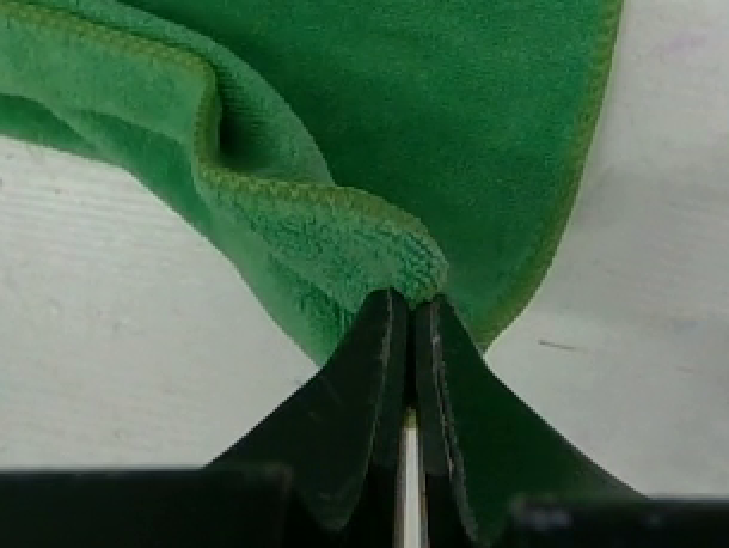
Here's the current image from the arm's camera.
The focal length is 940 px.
Point x=684, y=15 is at a depth of 21.6 cm.
Point x=10, y=206 sits 26.3 cm from the camera.
The photo places point x=362, y=104 at a depth of 22.9 cm.
The camera sees point x=448, y=206 at a depth of 22.6 cm.
Point x=538, y=350 has a depth from the camera of 25.1 cm.
The distance between the lens and point x=694, y=352 is 24.4 cm.
distance from point x=448, y=206 to point x=362, y=104 is roughly 3.3 cm
The 3D distance between point x=538, y=350 and point x=694, y=352 comes to 4.0 cm.
